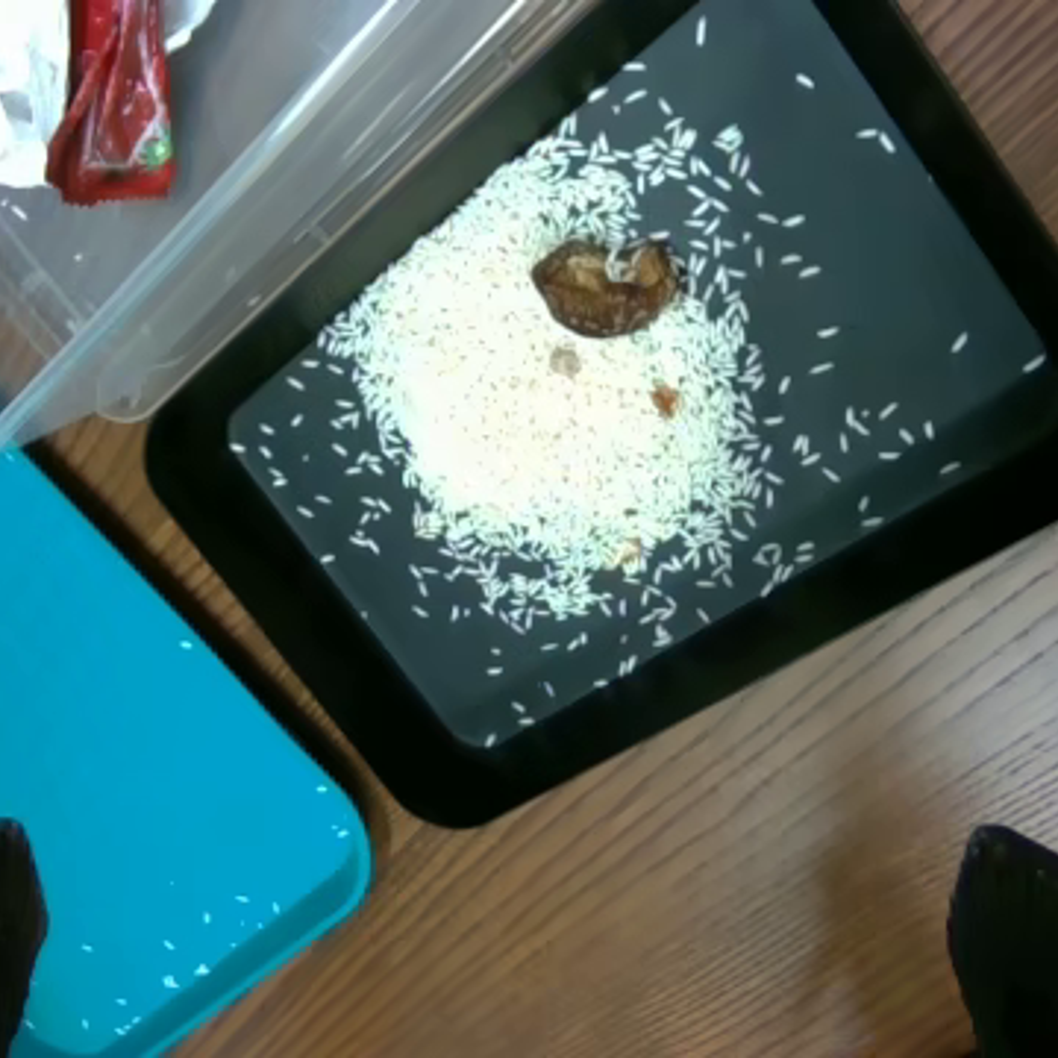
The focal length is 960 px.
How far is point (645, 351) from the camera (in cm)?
31.2
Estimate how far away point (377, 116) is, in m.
0.27
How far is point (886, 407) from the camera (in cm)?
29.8
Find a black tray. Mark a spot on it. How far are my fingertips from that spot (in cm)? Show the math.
Where the fingertips would meet: pixel (489, 875), depth ≈ 9.5 cm
Black tray: pixel (1033, 445), depth ≈ 29.0 cm
Ahead = object depth − fingertip depth = 29.0 − 9.5 = 19.5 cm
Right of the fingertips ≈ 16.6 cm
Down from the fingertips ≈ -5.9 cm
Distance = √(ahead² + right² + down²) = √(19.5² + 16.6² + (-5.9)²) = 26.3 cm
